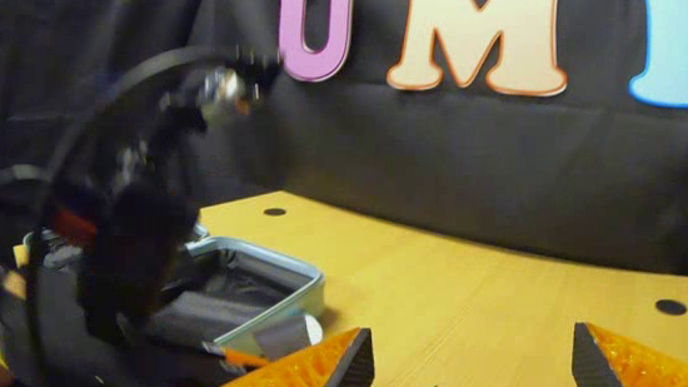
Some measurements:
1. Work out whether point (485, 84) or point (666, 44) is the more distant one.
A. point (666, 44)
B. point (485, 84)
B
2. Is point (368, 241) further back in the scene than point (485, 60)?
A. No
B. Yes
B
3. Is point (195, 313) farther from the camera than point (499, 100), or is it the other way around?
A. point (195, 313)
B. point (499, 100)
B
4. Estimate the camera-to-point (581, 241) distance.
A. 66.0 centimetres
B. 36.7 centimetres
A
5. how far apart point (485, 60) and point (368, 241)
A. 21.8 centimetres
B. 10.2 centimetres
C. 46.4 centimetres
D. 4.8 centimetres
C
